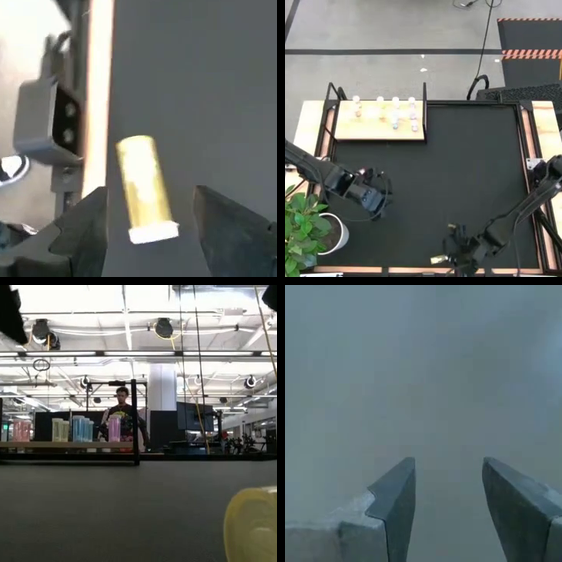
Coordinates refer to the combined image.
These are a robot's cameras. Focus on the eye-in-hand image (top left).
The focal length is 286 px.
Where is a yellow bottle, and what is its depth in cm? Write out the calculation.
Location: (143, 186)
Endpoints: (138, 136), (155, 241)
Apparent size = √((155 − 138)² + (241 − 136)²) = 106 px
Real size ≈ 6.3 cm
Distance from the camera = focal length × real size / apparent size = 286 × 6.3 / 106 = 17.0 cm
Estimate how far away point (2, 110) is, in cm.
121.7
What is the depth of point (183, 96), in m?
0.199
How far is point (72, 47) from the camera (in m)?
0.235
